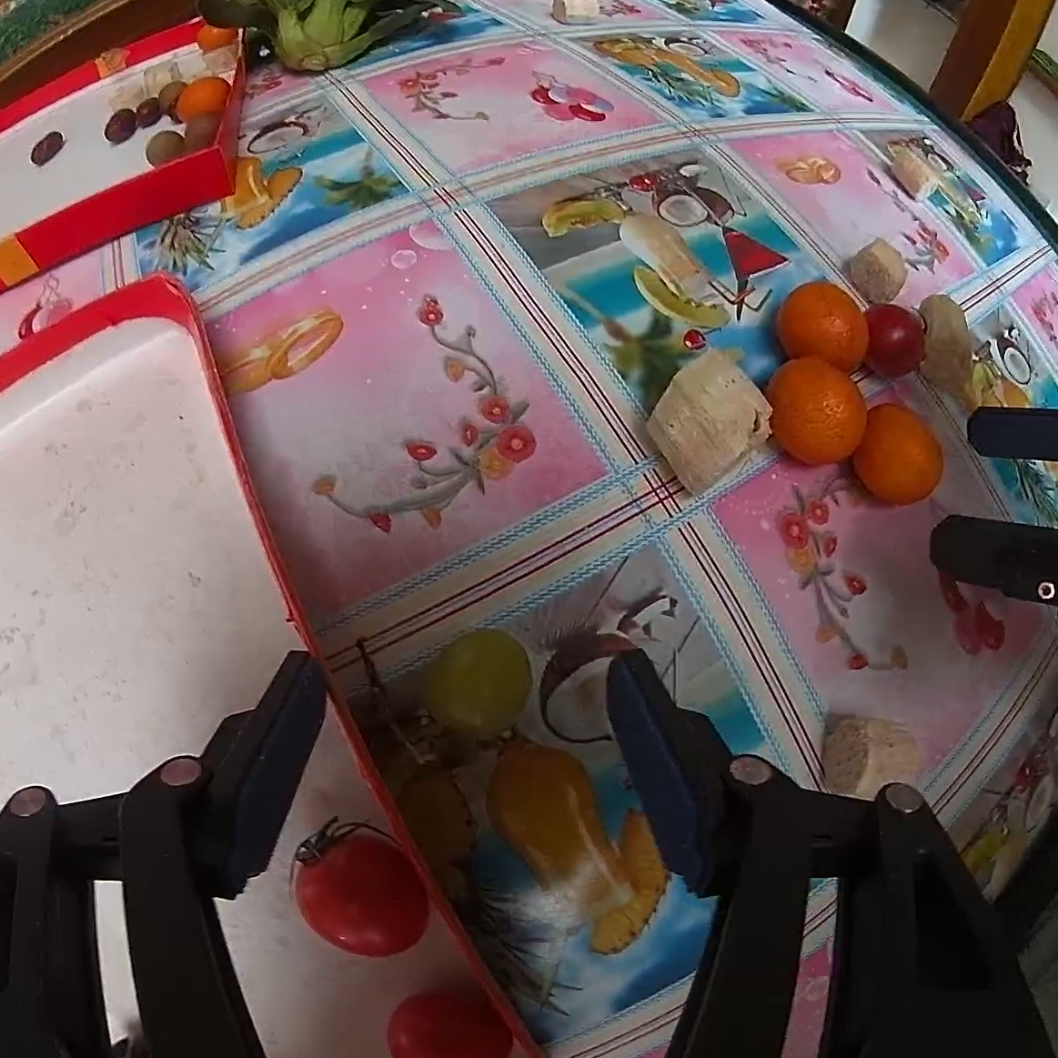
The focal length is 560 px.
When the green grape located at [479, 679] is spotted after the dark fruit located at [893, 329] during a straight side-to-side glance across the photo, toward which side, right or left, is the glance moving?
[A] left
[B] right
A
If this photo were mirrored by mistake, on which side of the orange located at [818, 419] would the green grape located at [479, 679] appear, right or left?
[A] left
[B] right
B
